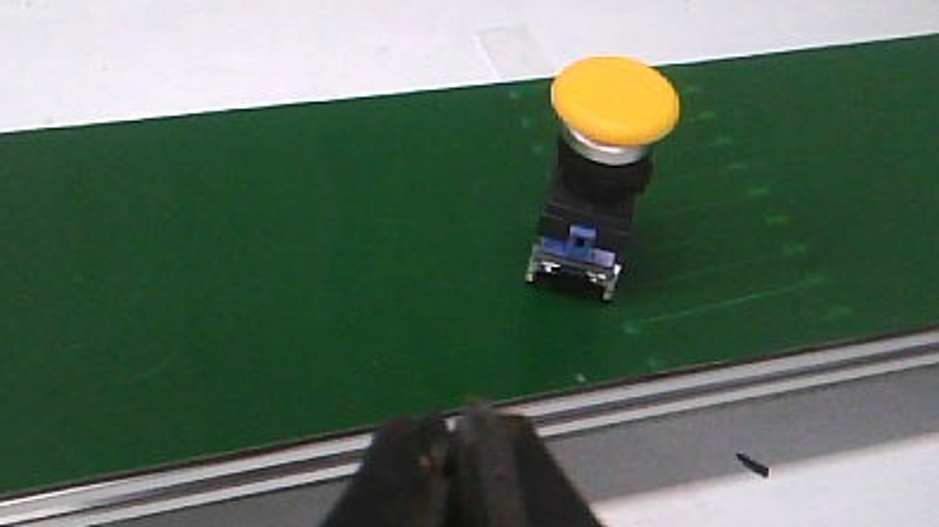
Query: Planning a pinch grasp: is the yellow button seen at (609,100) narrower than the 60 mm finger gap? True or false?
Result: true
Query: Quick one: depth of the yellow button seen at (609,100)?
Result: 341 mm
